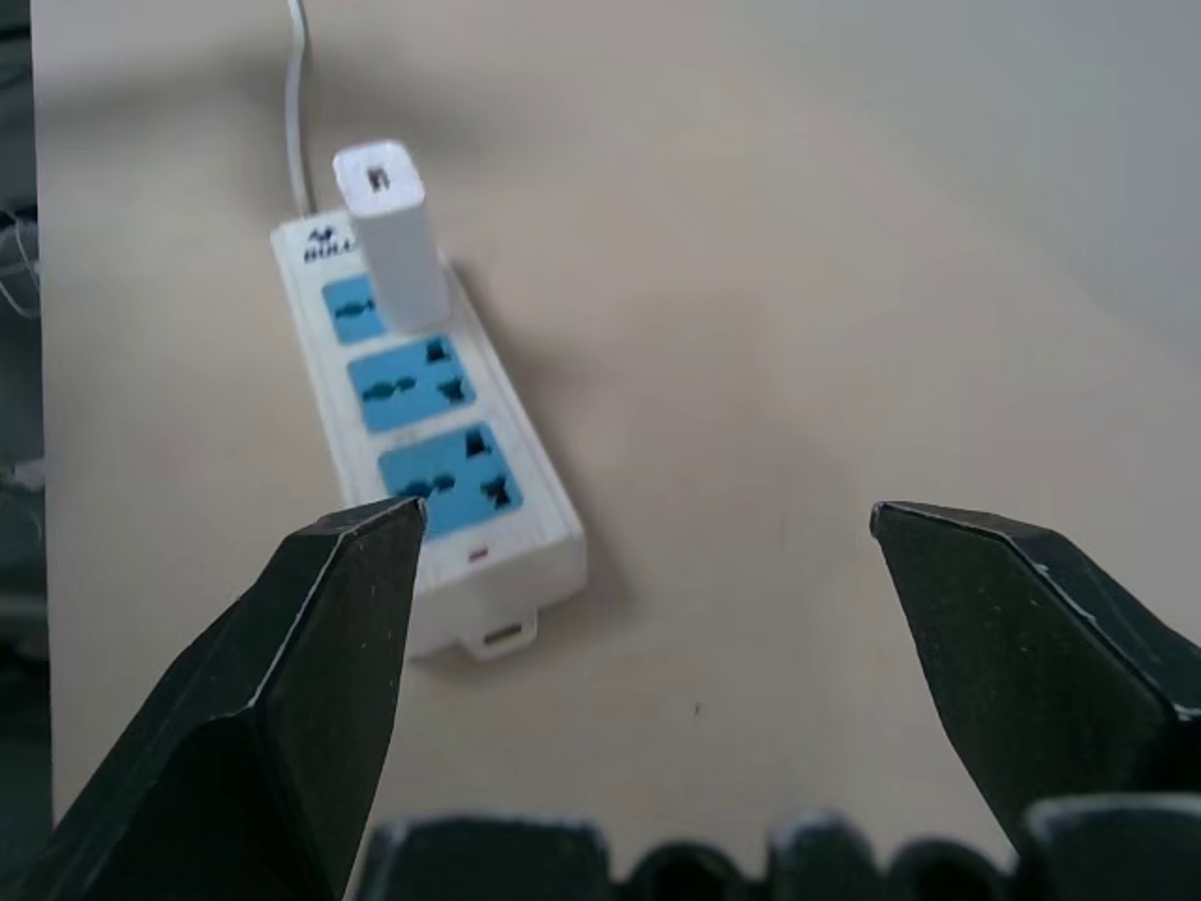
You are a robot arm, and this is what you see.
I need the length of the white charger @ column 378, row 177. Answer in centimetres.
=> 5.6 centimetres
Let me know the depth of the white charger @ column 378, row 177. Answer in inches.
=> 8.5 inches
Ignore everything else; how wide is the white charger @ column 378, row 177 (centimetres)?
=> 2.1 centimetres
